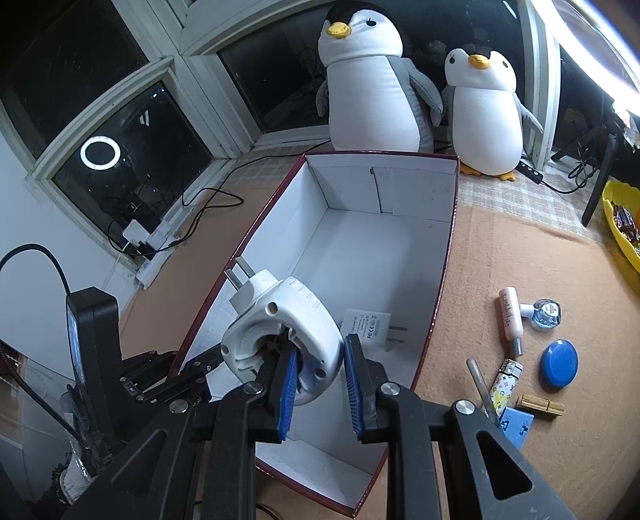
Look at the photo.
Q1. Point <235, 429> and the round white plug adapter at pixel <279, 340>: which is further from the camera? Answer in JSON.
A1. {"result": "round white plug adapter at pixel <279, 340>"}

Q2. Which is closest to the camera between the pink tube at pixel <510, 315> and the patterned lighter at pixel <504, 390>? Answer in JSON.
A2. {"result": "patterned lighter"}

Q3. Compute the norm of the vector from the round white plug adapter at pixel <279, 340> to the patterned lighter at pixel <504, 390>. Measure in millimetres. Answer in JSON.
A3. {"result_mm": 211}

